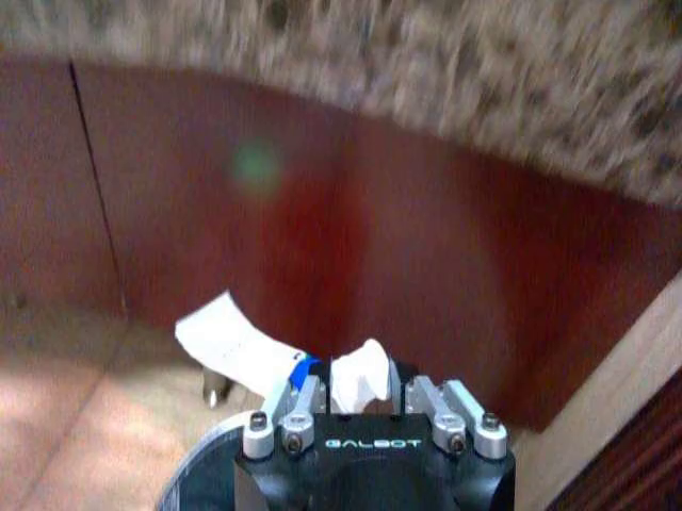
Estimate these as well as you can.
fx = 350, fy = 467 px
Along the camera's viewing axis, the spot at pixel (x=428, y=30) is 30.5cm out.
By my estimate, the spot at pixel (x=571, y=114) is 32.2cm from the camera.
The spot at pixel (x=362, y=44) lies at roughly 31.6cm from the camera.
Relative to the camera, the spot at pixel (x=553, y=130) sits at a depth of 33.0cm.
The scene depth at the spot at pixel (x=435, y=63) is 31.8cm.
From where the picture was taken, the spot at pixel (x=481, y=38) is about 30.3cm away.
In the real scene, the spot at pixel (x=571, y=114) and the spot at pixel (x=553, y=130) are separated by 1.7cm, point to point.
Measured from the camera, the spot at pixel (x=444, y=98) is 33.1cm away.
